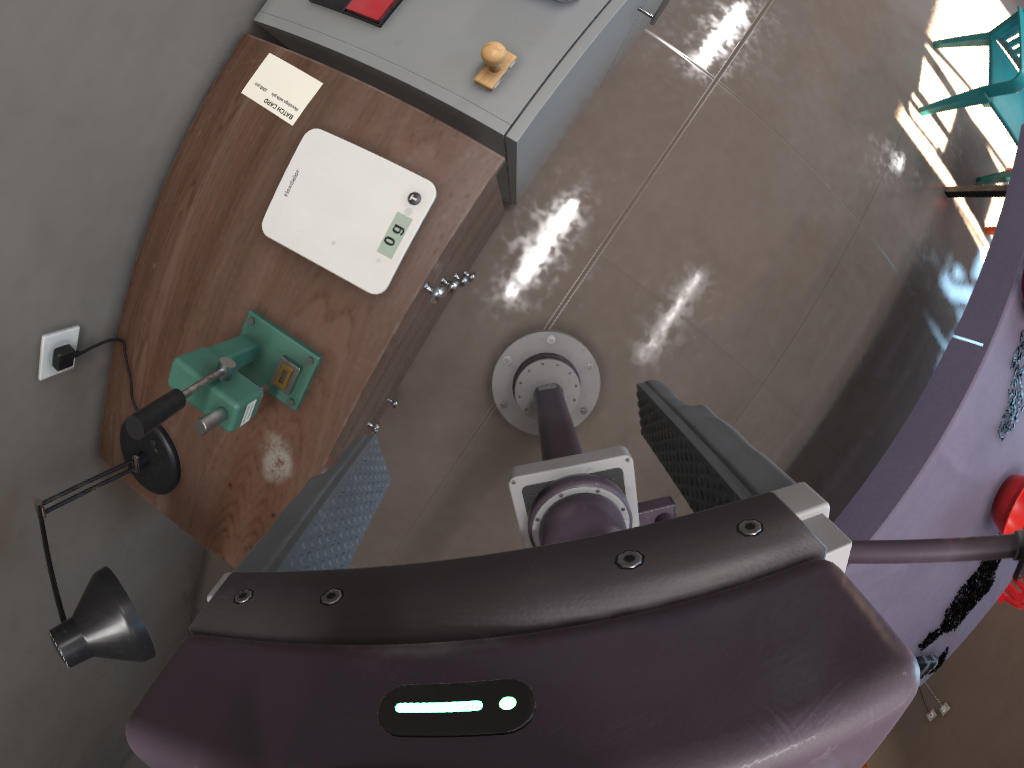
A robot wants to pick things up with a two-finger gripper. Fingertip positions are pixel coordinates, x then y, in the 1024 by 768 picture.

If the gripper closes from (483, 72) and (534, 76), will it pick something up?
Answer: No

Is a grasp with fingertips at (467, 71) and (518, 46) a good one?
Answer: Yes

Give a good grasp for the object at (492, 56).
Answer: [[473, 62], [513, 57]]

